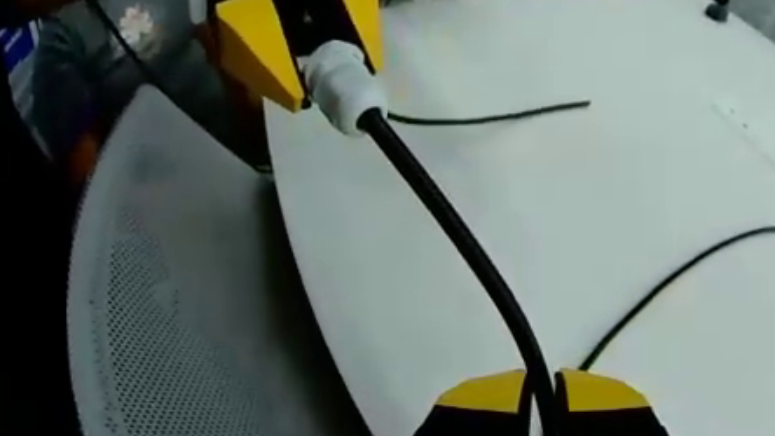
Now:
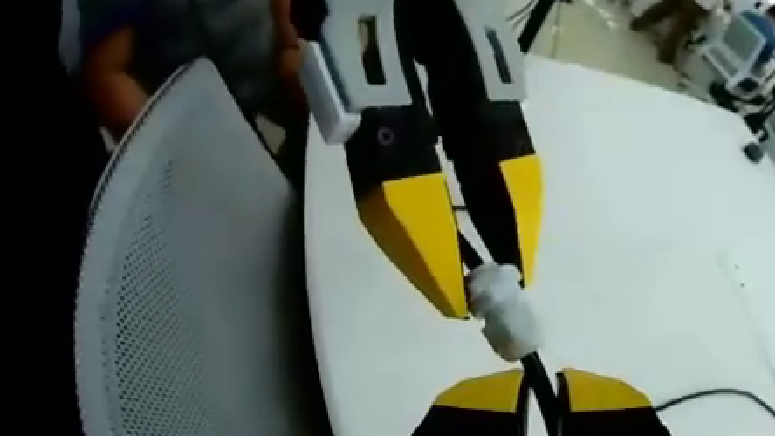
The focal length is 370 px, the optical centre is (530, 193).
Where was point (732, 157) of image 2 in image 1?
[694, 22]
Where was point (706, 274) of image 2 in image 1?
[699, 124]
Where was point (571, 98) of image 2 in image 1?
[507, 14]
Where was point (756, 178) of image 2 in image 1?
[726, 33]
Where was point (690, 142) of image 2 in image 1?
[644, 18]
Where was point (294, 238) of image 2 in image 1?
[274, 216]
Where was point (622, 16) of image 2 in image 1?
out of view
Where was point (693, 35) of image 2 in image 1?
out of view
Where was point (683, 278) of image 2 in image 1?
[675, 131]
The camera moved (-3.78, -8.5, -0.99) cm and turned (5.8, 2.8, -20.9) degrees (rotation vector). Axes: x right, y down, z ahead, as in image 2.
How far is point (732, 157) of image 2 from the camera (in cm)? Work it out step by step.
Same point in image 1: (694, 22)
Lens distortion: too large to triangulate
Depth by eye ≈ 83.0 cm
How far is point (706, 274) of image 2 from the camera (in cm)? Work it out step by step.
Same point in image 1: (699, 124)
Lens distortion: too large to triangulate
Depth by eye ≈ 50.4 cm
